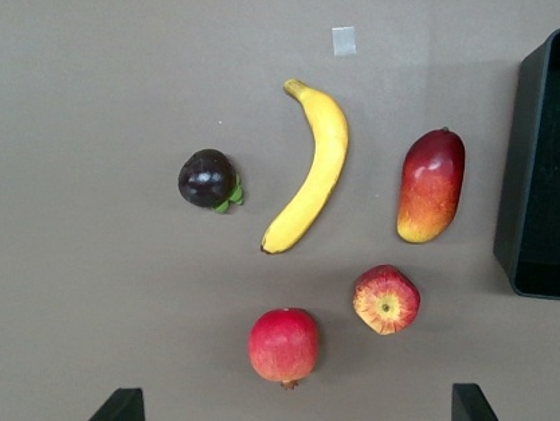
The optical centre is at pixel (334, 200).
How far is the apple from the fingertips along the camera's axes (x right, y down, z forward)? Express x, y, z in centimetres as the signed offset from the fingertips to it. Answer: (6.2, 3.9, 36.8)
How far and in which direction is the banana from the gripper's fingertips? Give it as x, y, z in centimetres using camera axes x right, y down, z forward. Answer: (0.4, -10.7, 37.9)
